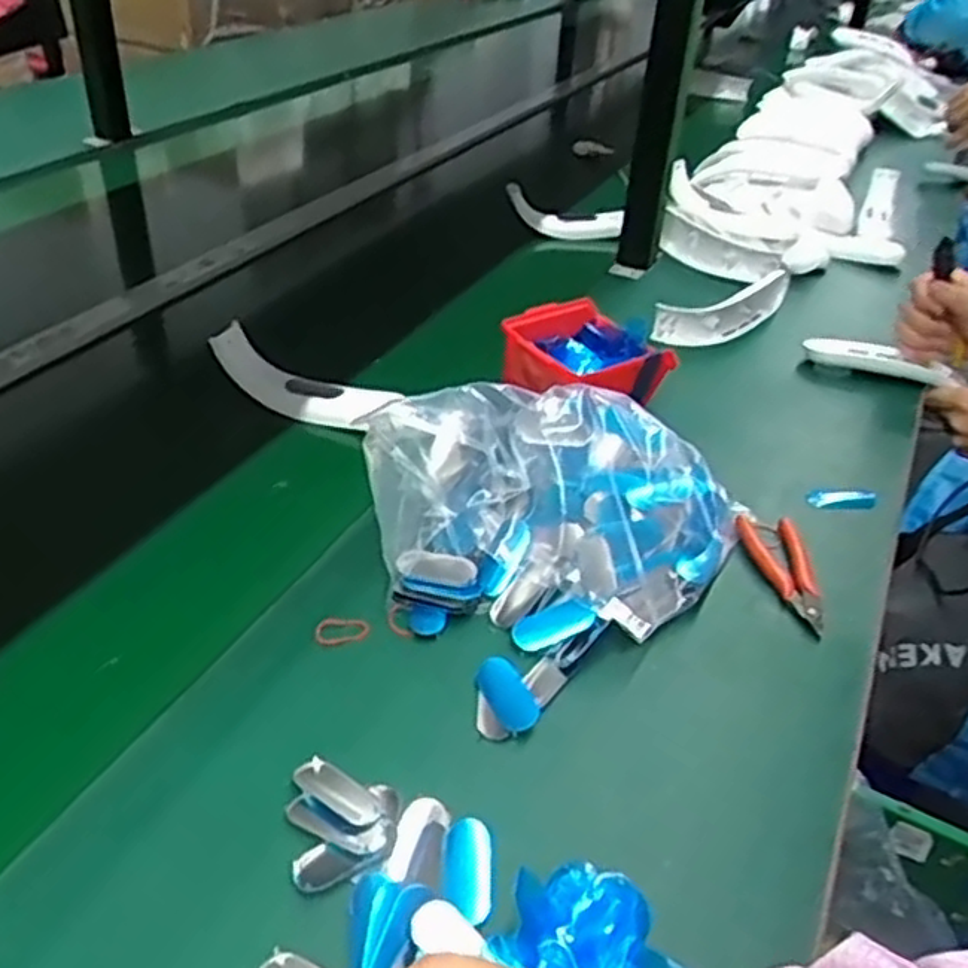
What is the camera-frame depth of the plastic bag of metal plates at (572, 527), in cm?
64.9
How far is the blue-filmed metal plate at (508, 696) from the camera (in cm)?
57.6
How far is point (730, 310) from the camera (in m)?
1.013
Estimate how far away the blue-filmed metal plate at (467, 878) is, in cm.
47.8
